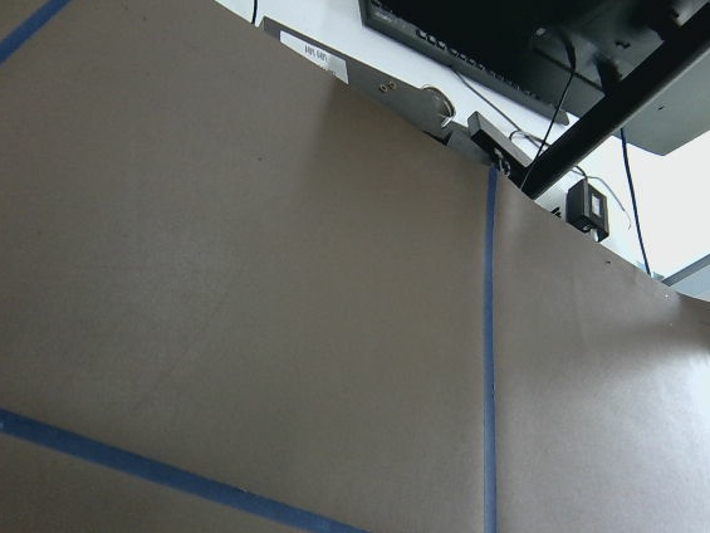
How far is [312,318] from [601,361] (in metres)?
0.31

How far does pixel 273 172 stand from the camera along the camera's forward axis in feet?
1.47

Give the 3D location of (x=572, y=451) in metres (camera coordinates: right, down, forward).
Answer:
(0.174, 0.149, 0.460)

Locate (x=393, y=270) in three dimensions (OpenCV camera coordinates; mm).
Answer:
(31, 4, 461)

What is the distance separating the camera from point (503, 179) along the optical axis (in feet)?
2.04

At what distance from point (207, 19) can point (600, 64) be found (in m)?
0.45

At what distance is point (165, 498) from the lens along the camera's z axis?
0.939 ft

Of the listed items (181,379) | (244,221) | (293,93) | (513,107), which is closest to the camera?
(181,379)

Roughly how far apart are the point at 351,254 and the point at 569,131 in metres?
0.38

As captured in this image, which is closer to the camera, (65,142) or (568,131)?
(65,142)

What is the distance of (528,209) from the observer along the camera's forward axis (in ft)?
2.05

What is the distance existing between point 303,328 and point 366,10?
25.52 inches

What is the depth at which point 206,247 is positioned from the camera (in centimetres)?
37.8

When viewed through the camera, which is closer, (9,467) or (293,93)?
(9,467)

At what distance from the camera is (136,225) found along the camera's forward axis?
0.36 m

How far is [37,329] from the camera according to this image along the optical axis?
297mm

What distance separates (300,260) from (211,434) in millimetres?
143

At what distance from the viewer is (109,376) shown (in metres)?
0.30

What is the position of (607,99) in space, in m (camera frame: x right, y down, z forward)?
(0.279, -0.184, 0.635)

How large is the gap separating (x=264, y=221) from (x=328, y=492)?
18.8 cm

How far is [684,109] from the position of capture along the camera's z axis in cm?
75.6

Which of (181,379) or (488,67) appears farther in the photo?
(488,67)

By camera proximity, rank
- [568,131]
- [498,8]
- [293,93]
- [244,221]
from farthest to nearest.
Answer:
[568,131], [498,8], [293,93], [244,221]
